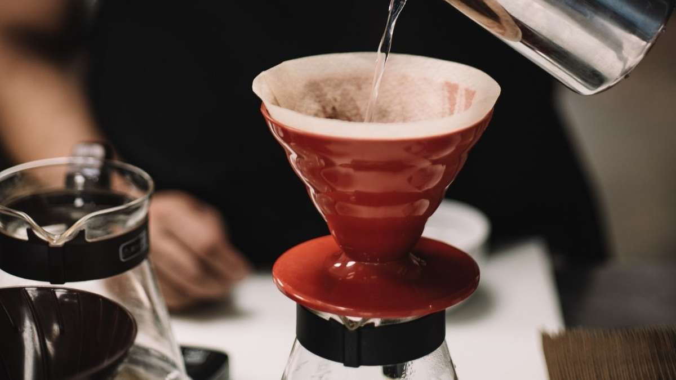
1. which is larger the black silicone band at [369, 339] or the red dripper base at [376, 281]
red dripper base
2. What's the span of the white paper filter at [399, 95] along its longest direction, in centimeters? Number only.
11.7
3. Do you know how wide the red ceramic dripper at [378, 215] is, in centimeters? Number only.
12.6
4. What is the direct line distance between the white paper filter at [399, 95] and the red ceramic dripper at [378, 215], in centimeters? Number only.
6.7
